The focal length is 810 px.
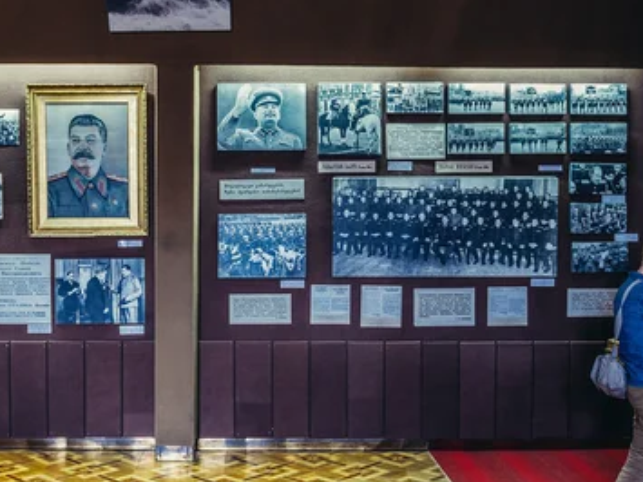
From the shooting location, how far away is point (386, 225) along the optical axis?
21.8ft

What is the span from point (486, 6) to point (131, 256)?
3420mm

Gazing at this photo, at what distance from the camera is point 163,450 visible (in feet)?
20.9

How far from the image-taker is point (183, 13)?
618 cm

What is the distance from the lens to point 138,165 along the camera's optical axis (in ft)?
21.4

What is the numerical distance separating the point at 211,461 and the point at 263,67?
125 inches

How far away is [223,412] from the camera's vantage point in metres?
6.55

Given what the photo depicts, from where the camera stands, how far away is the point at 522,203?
6712 millimetres

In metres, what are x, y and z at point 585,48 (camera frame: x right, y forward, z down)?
(2.08, 6.52, -1.52)

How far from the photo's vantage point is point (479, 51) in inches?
255

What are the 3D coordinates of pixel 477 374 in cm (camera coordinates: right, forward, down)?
(127, 663, 109)

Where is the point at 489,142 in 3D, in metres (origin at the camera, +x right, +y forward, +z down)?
(1.37, 6.69, -0.80)

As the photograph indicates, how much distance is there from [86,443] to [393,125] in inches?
143

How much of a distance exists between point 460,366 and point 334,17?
2.96m

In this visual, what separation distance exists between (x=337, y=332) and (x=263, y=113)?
6.21ft

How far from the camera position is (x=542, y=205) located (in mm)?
6725

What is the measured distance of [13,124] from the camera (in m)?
6.54

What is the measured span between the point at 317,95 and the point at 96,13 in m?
1.83
